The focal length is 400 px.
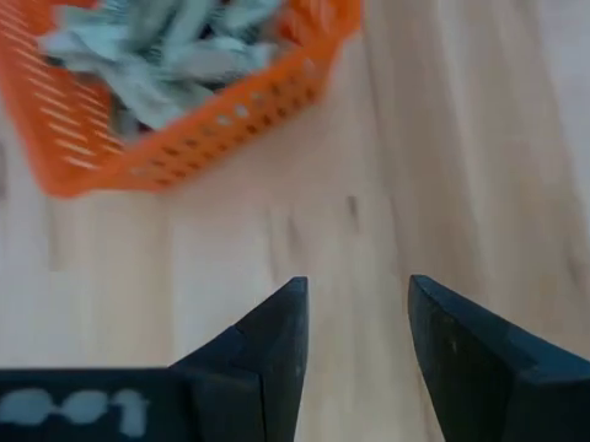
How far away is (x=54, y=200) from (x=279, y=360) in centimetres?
16.5

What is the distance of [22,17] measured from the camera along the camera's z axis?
168 mm

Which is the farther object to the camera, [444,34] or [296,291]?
[444,34]

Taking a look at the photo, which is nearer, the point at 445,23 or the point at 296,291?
the point at 296,291

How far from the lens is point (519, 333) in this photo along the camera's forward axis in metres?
0.068

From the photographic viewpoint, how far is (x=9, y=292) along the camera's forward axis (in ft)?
0.604

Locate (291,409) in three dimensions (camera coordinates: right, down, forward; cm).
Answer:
(-0.1, 3.8, 8.0)

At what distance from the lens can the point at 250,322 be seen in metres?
0.077

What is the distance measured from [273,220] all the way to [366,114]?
0.062 meters

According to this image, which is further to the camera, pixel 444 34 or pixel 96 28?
pixel 444 34

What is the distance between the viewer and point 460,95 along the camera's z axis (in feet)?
0.560

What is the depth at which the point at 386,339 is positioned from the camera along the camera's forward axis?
6.15 inches

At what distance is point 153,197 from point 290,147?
0.065 metres

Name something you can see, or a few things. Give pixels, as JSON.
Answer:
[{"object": "tray", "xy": [176, 146]}]

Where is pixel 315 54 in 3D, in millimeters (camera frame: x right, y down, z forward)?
(6, -52, 124)

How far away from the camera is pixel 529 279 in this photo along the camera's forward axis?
0.499ft

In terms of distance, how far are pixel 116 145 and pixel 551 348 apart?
0.554 feet

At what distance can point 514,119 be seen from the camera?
165mm
